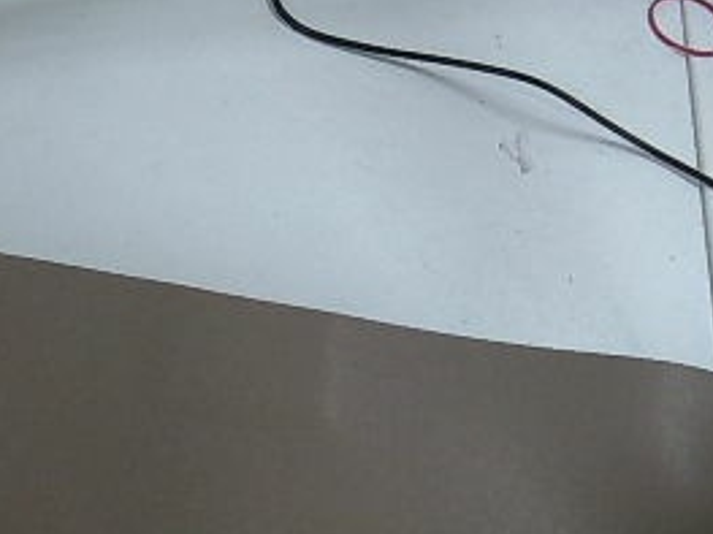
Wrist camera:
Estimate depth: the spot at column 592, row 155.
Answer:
Roughly 53.6 centimeters.
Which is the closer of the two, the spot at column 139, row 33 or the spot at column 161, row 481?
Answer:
The spot at column 161, row 481.
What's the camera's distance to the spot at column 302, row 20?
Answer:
Roughly 54.5 centimeters.
